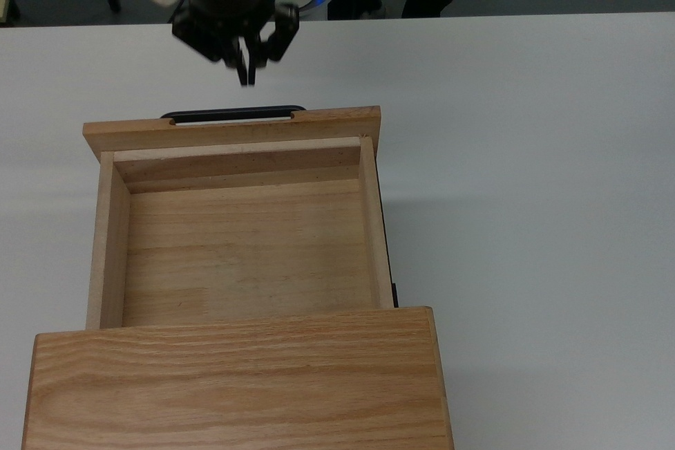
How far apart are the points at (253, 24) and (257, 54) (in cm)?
4.4
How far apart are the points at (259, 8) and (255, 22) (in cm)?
1.8
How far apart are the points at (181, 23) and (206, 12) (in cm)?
5.7
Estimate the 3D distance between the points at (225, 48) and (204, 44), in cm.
2.2
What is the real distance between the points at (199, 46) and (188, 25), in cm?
2.4
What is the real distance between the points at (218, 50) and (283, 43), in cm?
7.2
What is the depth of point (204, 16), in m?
0.603
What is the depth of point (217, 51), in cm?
65.3
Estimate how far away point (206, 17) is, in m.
0.605
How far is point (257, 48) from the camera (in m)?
0.641
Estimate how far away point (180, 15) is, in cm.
61.7
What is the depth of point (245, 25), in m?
0.605
